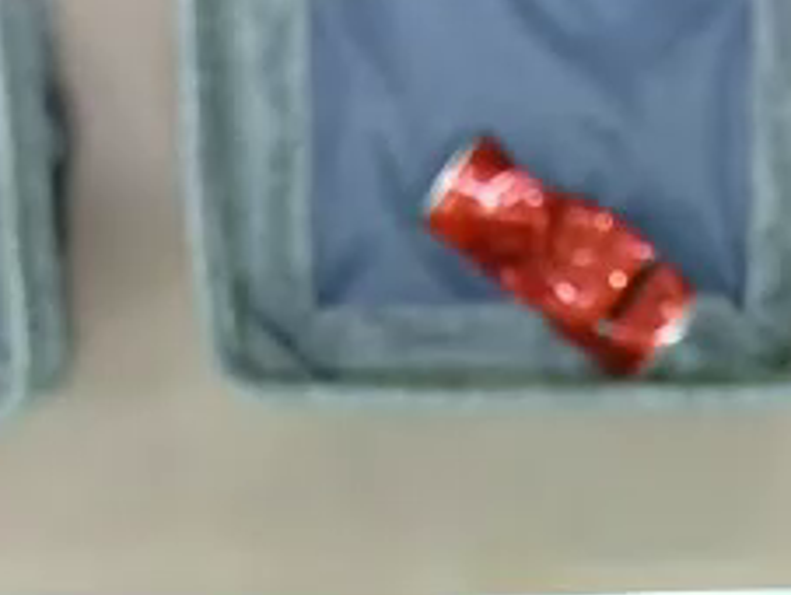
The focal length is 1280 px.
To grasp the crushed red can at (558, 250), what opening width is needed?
about 5.6 cm
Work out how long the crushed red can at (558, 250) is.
about 12.6 cm
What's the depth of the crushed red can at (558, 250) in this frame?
about 55.5 cm
